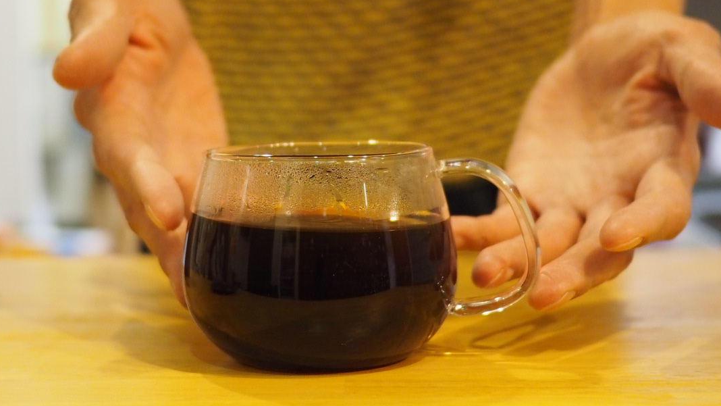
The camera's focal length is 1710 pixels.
* **length of the glass mug:** 0.116 m
* **the glass mug depth (from camera):** 0.547 m
